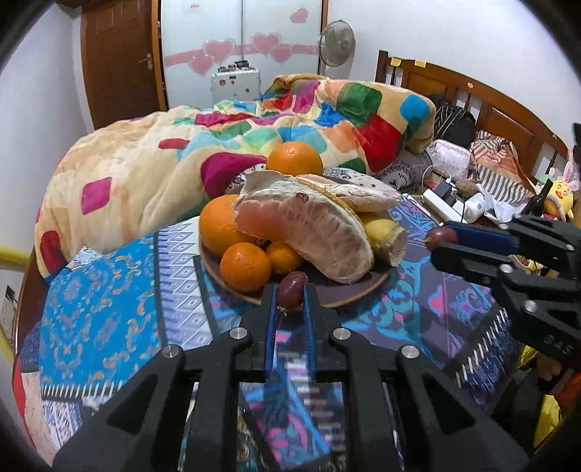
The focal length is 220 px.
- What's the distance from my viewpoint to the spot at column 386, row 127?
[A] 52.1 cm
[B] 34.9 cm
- A
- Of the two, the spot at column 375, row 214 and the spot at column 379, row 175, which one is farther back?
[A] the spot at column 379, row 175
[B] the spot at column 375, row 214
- A
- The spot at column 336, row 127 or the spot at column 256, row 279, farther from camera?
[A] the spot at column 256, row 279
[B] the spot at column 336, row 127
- B
